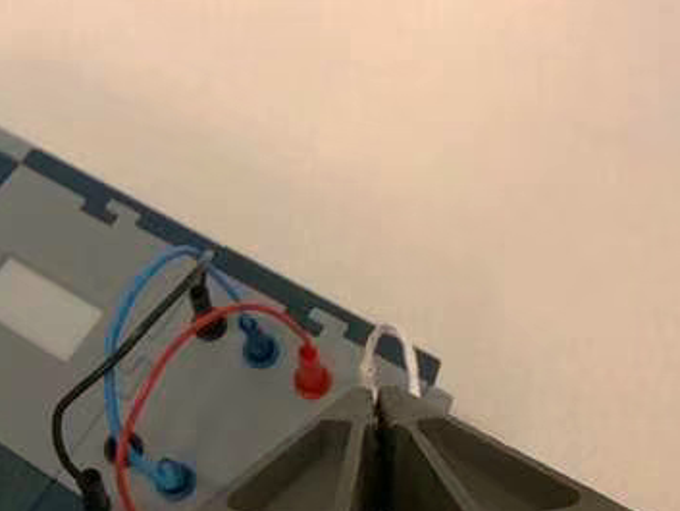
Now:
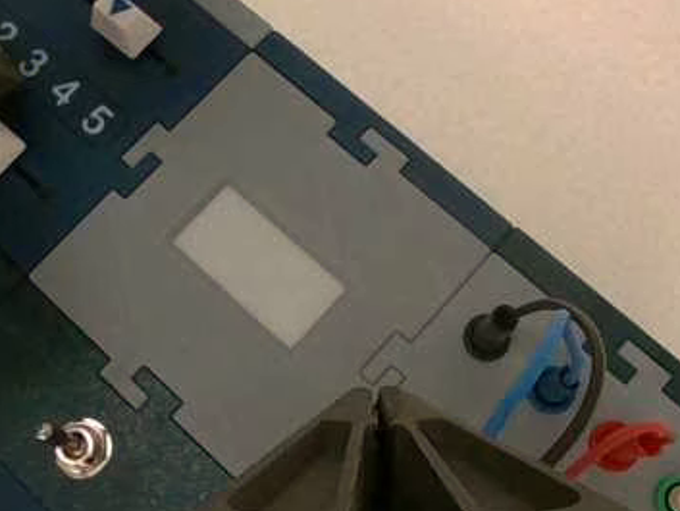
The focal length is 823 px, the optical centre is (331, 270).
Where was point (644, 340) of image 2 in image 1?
[325, 304]
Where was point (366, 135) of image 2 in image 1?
[109, 204]
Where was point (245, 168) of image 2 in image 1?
[21, 243]
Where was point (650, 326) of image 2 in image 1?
[387, 328]
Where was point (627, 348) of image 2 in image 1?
[314, 312]
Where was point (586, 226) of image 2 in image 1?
[327, 264]
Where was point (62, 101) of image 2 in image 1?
out of view
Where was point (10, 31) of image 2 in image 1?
out of view
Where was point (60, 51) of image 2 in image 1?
out of view
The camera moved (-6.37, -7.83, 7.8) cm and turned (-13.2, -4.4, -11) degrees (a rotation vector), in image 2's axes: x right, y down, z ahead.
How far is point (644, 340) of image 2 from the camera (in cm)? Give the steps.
Match in image 1: (325, 304)
Lens distortion: small
Without the rotation = (325, 304) rotated by (13.2, 4.4, 11) degrees = (401, 118)
Shift in x = 401 - 644 = -243 px
Pixels from centre = 401 - 331 = 70 px
Depth = (focal length × move right - pixels from centre × move ahead) / shift = (823 × (-6.37) - 70 × 7.8) / (-243) = (-5242.51 - 546) / (-243) = -5788.51 / (-243) = 23.8 cm
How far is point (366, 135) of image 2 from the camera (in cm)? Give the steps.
Match in image 1: (109, 204)
Lens distortion: small
Without the rotation = (109, 204) rotated by (13.2, 4.4, 11) degrees = (202, -28)
Shift in x = 202 - 366 = -164 px
Pixels from centre = 202 - 331 = -129 px
Depth = (focal length × move right - pixels from centre × move ahead) / shift = (823 × (-6.37) - (-129) × 7.8) / (-164) = (-5242.51 - (-1006.2)) / (-164) = -4236.31 / (-164) = 25.8 cm
